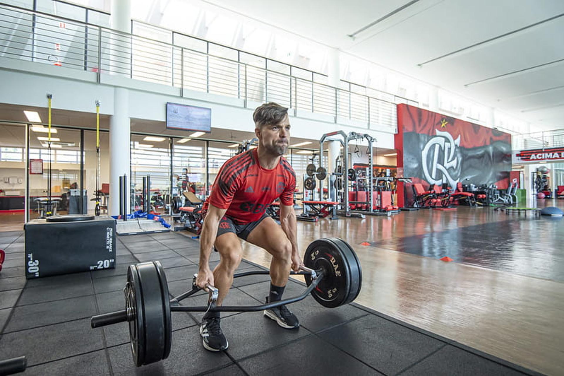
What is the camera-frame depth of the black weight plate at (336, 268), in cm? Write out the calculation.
Edge pixels: (333, 238), (333, 308)
Actual size across the line of sight ≈ 35.7 cm
Apparent size = 308 - 238 = 70 px
Focal length ≈ 290 px
Distance from the camera = focal length * actual size / apparent size = 290 * 35.7 / 70 = 147.9 cm
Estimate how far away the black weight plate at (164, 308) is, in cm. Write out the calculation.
Edge pixels: (159, 262), (167, 358)
Actual size across the line of sight ≈ 32.8 cm
Apparent size = sqrt((167 - 159)^2 + (358 - 262)^2) = 96 px
Distance from the camera = focal length * actual size / apparent size = 290 * 32.8 / 96 = 99.1 cm
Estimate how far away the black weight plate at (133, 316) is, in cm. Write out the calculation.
Edge pixels: (131, 264), (137, 366)
Actual size across the line of sight ≈ 35.3 cm
Apparent size = sqrt((137 - 131)^2 + (366 - 264)^2) = 102 px
Distance from the camera = focal length * actual size / apparent size = 290 * 35.3 / 102 = 100.4 cm
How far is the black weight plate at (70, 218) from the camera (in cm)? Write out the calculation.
Edge pixels: (45, 219), (95, 217)
Actual size across the line of sight ≈ 40.0 cm
Apparent size = sqrt((95 - 45)^2 + (219 - 217)^2) = 50 px
Distance from the camera = focal length * actual size / apparent size = 290 * 40.0 / 50 = 232.0 cm
